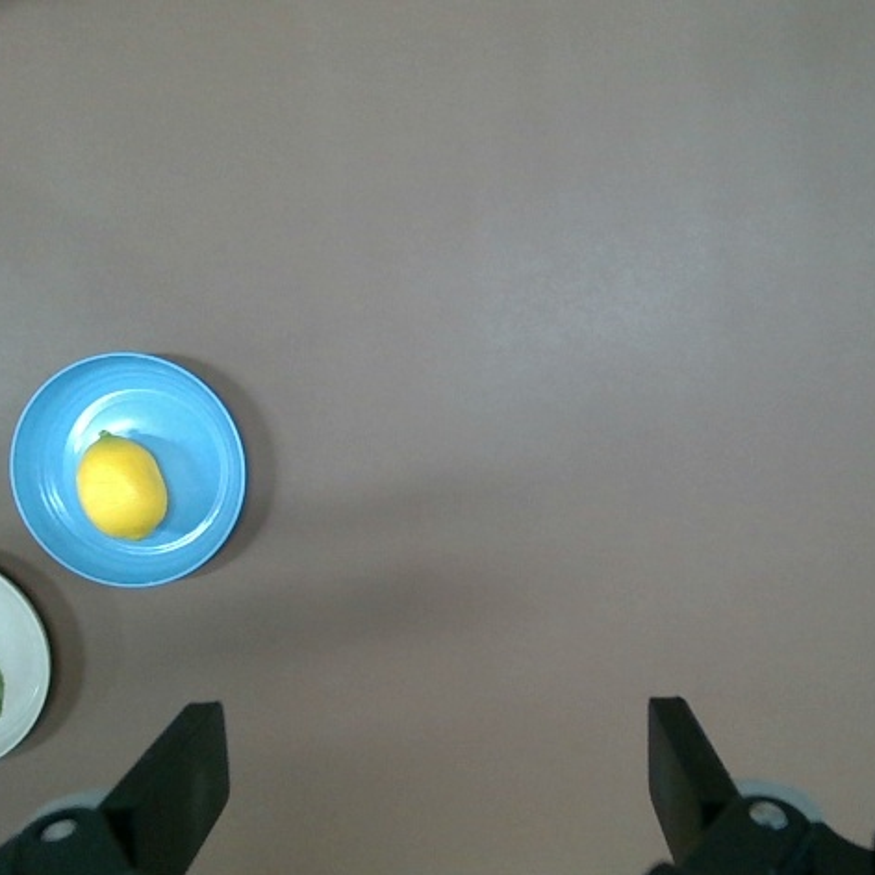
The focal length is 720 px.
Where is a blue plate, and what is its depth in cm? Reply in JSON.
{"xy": [138, 397], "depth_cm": 60.8}
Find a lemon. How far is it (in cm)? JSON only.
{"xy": [121, 482], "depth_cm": 56.2}
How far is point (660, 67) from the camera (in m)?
0.594
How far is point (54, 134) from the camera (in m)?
0.599
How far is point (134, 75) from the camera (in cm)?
59.5
